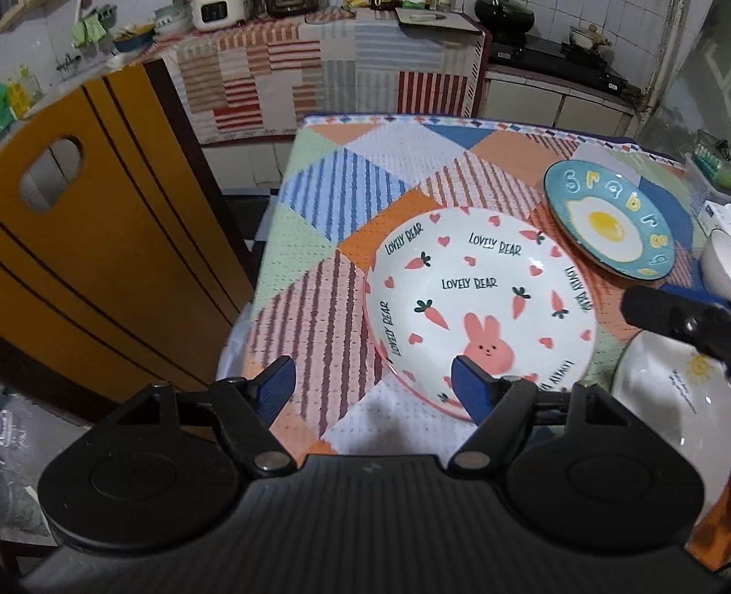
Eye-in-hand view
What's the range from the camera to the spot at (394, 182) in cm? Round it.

39 centimeters

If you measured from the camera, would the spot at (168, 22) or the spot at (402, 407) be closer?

the spot at (402, 407)

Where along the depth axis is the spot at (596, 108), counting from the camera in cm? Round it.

107 centimeters

